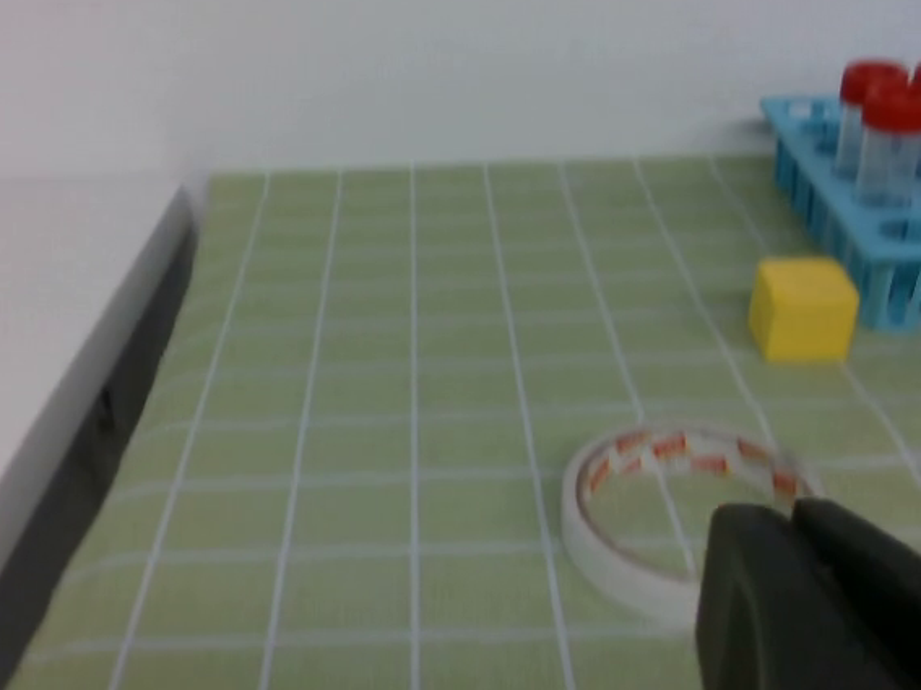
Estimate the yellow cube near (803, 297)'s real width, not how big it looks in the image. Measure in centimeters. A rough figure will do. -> Maybe 5 cm.
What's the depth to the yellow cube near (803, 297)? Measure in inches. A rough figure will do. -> The yellow cube near (803, 297) sits about 18 in away.
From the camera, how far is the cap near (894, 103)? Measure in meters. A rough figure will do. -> I'd estimate 0.46 m.
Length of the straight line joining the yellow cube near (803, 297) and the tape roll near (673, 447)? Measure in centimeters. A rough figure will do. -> Roughly 11 cm in a straight line.
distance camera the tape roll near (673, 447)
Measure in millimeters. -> It's 407 mm away.
